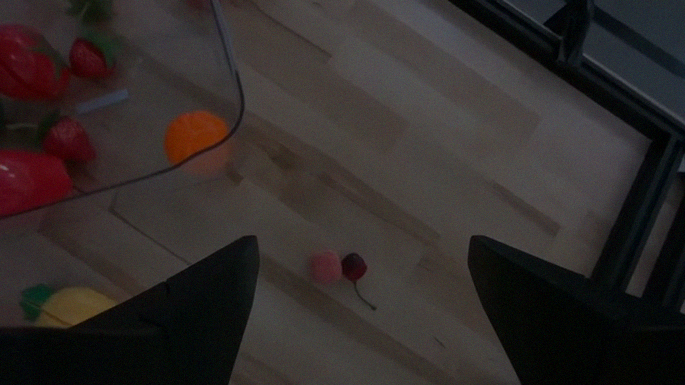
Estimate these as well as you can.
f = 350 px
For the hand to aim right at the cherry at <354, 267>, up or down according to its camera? down
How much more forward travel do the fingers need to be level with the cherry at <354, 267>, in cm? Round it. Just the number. 15
